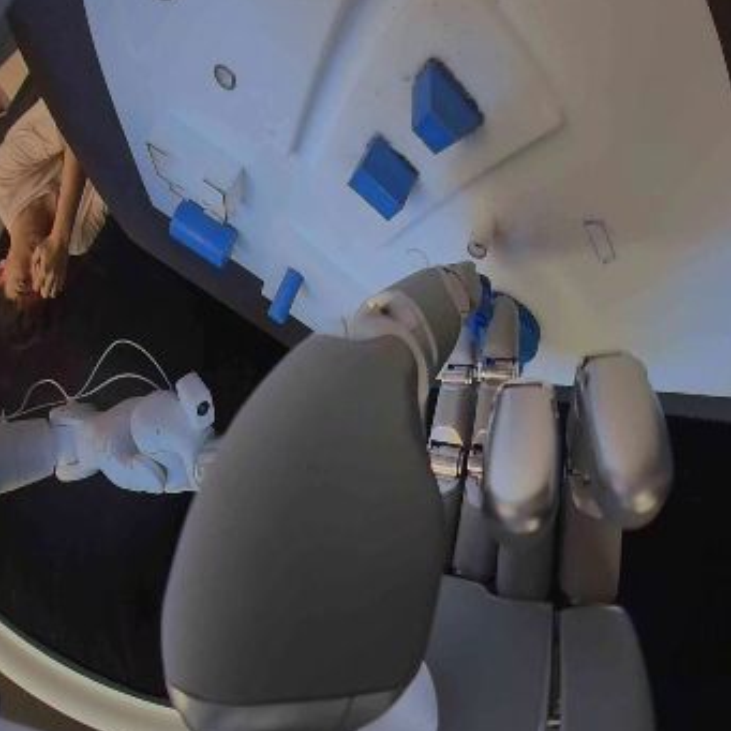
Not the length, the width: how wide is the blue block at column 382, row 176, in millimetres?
around 20 mm

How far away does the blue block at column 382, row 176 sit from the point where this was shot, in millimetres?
around 96 mm

